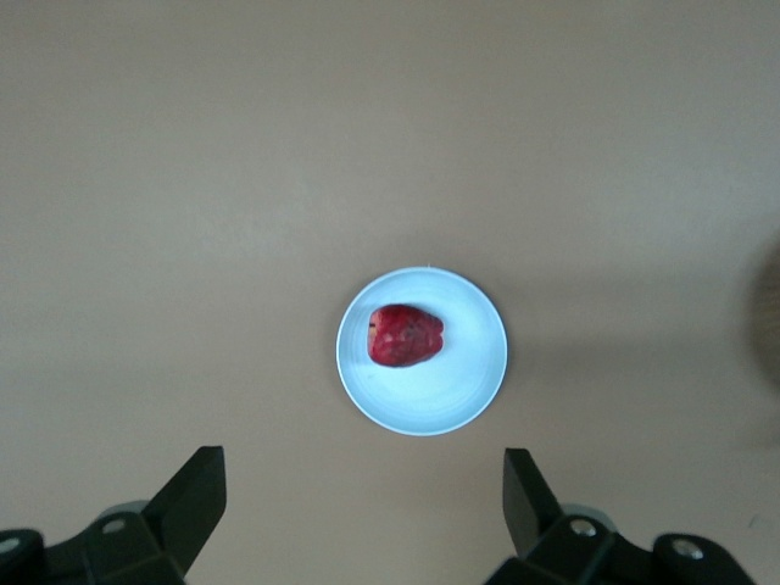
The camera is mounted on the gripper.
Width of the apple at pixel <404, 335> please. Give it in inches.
3.3 inches

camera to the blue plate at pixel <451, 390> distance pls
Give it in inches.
22.3 inches

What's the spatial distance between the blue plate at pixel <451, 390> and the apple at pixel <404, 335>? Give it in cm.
10.7 centimeters

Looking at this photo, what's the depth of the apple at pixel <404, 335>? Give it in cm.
50.9 centimeters

